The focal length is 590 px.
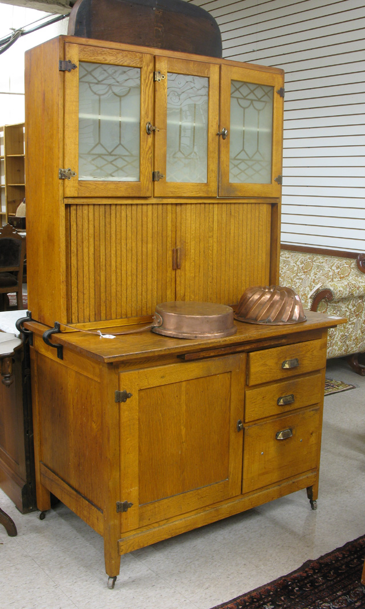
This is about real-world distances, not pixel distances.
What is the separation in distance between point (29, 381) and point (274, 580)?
1.39 meters

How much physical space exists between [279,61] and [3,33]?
292 inches

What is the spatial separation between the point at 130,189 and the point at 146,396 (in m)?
0.90

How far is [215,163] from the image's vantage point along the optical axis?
111 inches

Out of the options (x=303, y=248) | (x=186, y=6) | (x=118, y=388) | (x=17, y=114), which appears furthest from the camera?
(x=17, y=114)

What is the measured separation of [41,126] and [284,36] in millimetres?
4433

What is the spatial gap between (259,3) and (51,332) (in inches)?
207

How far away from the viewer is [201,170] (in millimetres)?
2789

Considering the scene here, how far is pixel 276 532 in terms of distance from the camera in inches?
109

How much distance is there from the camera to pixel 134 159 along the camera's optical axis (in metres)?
2.58

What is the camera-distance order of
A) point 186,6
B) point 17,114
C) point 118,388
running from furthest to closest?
point 17,114 > point 186,6 > point 118,388

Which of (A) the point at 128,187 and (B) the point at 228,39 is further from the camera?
(B) the point at 228,39

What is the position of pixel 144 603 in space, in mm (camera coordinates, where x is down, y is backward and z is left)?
(1140, -2256, 144)

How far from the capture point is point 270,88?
298 cm

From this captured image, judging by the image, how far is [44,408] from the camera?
2.73 metres

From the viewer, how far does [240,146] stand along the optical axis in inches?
115

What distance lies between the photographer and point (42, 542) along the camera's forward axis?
104 inches

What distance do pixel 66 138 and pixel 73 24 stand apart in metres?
0.51

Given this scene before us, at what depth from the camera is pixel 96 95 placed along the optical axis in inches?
96.3

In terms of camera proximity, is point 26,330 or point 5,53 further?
point 5,53

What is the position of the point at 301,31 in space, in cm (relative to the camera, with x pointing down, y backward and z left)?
(-271, -588, -118)

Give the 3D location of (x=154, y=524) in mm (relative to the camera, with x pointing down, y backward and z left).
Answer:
(902, -2426, 113)
